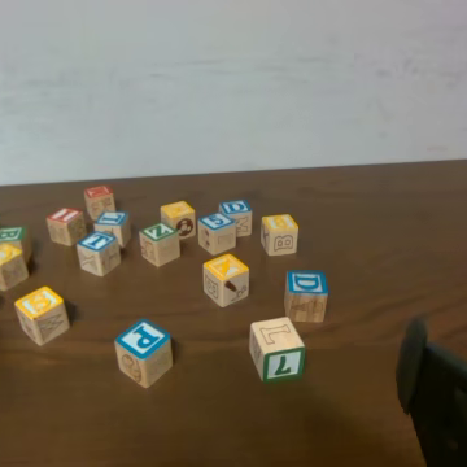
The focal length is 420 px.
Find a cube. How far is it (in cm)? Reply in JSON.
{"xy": [275, 344], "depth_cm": 29.0}
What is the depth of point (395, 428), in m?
0.265
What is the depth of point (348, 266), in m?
0.414
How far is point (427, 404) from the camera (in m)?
0.087
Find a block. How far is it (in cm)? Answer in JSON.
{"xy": [143, 343], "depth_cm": 29.5}
